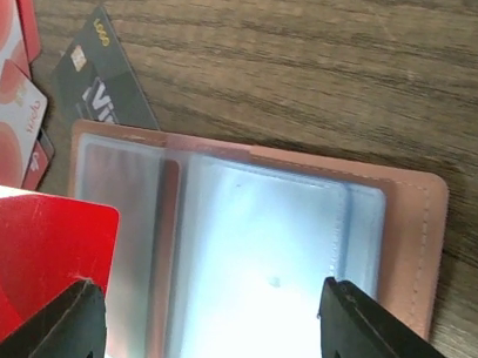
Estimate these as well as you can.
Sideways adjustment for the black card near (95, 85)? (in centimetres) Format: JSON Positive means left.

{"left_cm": 5.3}

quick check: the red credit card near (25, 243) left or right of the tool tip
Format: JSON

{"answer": "left"}

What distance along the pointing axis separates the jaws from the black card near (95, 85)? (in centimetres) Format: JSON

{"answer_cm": 12.9}

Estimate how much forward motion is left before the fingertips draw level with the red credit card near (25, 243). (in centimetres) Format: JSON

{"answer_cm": 3.6}

